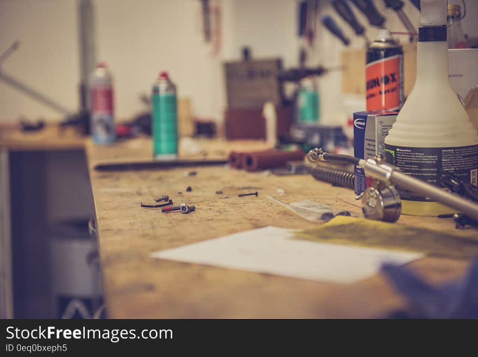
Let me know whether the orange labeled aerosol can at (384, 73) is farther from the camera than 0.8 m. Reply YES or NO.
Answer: YES
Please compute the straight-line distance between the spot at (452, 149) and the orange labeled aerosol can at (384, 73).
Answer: 0.24 m
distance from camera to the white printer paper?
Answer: 1.06 m
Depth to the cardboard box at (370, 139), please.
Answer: 1.33 m
